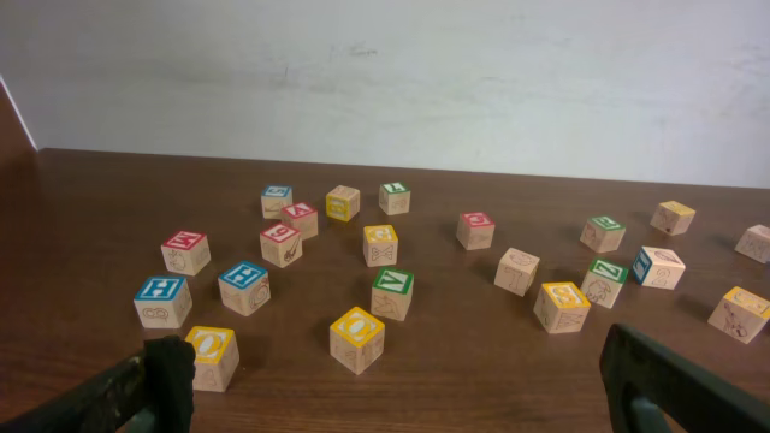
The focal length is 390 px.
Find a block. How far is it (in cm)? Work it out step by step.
Location: (356, 331)
Edge pixels: (336, 359), (376, 319)
Size in the image = √((376 − 336)² + (359 − 319)²) = 57 px
True size ≈ 4.3 cm
Distance from the camera = focal length × true size / size in the image = 390 × 4.3 / 57 = 29.4 cm
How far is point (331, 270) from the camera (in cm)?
39.7
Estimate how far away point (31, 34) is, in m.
0.541
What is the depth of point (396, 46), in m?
0.545
